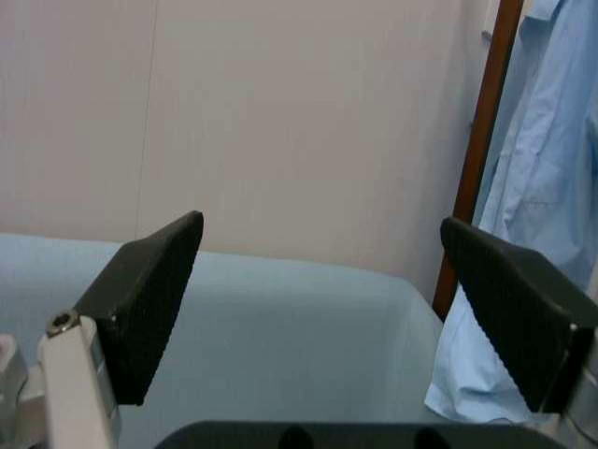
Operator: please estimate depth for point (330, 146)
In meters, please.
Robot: Close to 0.696 m.
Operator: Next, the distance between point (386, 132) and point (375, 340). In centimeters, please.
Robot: Somewhere around 38.0 cm.
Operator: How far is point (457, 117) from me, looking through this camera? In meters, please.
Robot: It's about 0.855 m away.
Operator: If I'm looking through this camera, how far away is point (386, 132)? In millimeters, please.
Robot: Around 756 mm.
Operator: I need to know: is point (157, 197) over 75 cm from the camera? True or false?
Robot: False.
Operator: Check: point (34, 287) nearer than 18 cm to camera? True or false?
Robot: False.
